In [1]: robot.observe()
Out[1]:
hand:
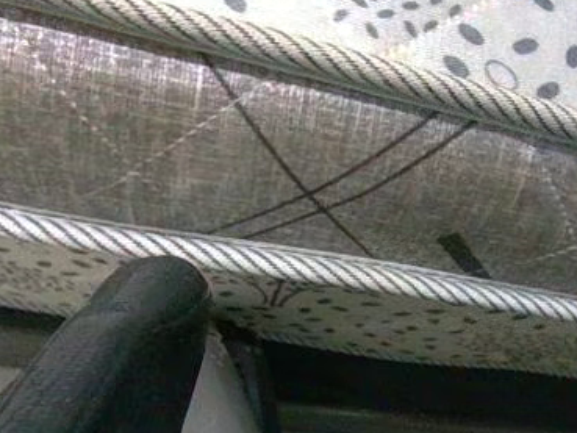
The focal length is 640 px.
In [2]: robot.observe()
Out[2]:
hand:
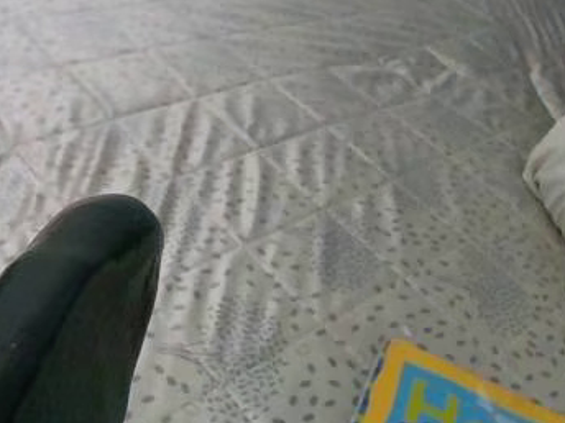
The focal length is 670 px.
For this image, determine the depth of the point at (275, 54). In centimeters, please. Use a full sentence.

The camera is separated from the point at (275, 54) by 82.7 centimetres.

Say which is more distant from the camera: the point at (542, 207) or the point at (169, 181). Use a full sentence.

From the camera's viewpoint, the farther of the point at (542, 207) and the point at (169, 181) is the point at (542, 207).

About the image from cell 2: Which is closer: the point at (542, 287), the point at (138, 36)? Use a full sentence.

Looking at the point at (542, 287) and the point at (138, 36), the camera sits closer to the point at (542, 287).

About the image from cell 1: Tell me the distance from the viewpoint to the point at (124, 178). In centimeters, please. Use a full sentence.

The camera is separated from the point at (124, 178) by 19.1 centimetres.

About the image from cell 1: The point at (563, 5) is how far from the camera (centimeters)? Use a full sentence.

The point at (563, 5) appears at a camera distance of 20.3 centimetres.

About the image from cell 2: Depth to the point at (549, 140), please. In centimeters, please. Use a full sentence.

The point at (549, 140) appears at a camera distance of 71.8 centimetres.

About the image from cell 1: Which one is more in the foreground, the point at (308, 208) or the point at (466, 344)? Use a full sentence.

Measured from the camera, the closer of the point at (308, 208) and the point at (466, 344) is the point at (308, 208).

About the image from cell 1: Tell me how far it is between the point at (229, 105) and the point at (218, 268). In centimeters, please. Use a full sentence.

From the point at (229, 105) to the point at (218, 268) it is 5.9 centimetres.

